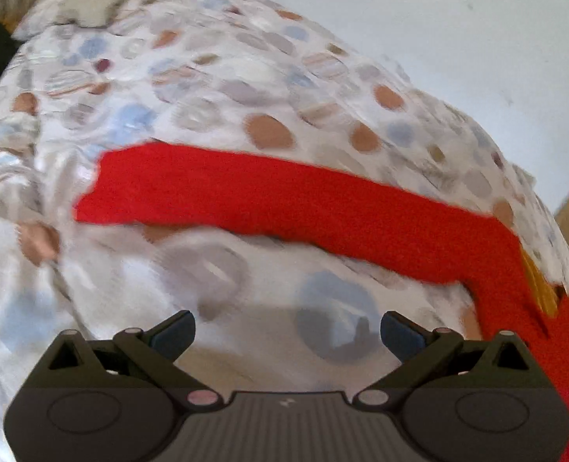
Compared with the surface at 133,246, is the surface at 377,109 closer to the camera?
No

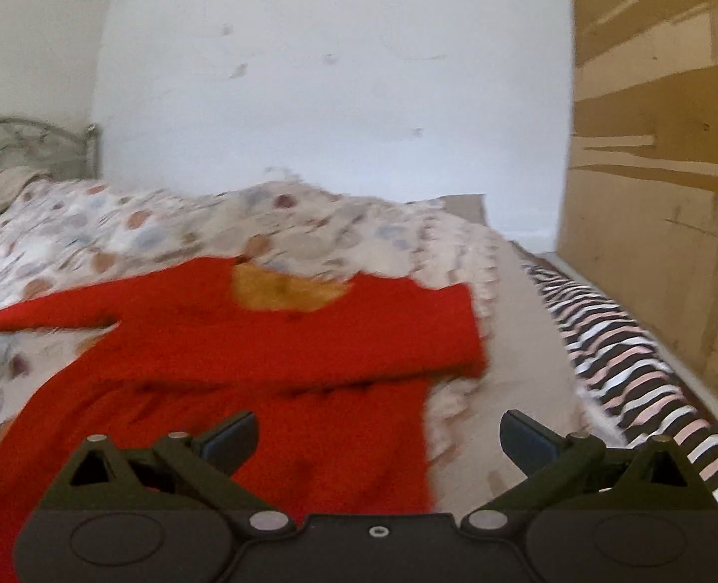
Compared with the surface at 168,462, is the surface at 253,30 closer to the camera?
No

